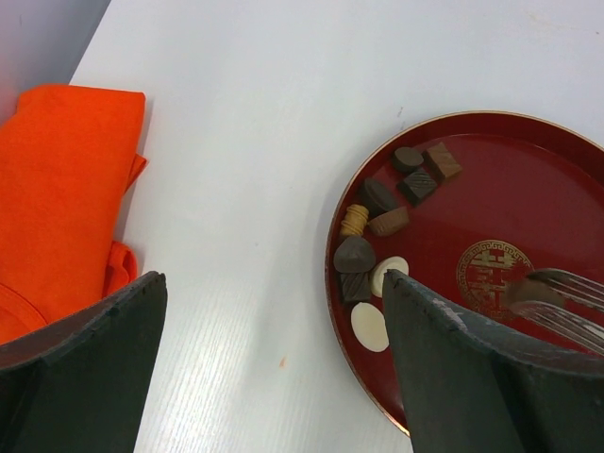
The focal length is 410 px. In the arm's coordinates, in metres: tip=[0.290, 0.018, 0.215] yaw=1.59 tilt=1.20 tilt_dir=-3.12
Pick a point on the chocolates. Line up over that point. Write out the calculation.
Chocolates: pixel (376, 227)
Spot straight below the gripper: (278, 325)
Offset right in the picture ~ 0.085 m
Offset up in the picture ~ 0.077 m
Picture right, in the arm's axes = (cos(yaw), sin(yaw)) = (cos(1.59), sin(1.59)) = (-0.019, 1.000)
Picture up, in the arm's axes = (-sin(yaw), cos(yaw)) = (-1.000, -0.019)
Move = offset right * picture right + offset up * picture up = 0.085 * (-0.019, 1.000) + 0.077 * (-1.000, -0.019) = (-0.079, 0.084) m
Target = tip + move = (0.290, 0.018) + (-0.079, 0.084) = (0.211, 0.102) m
Distance to move = sqrt((-0.079)**2 + 0.084**2) = 0.115 m
Already lined up (within 0.02 m)? 0.115 >= 0.02, so no
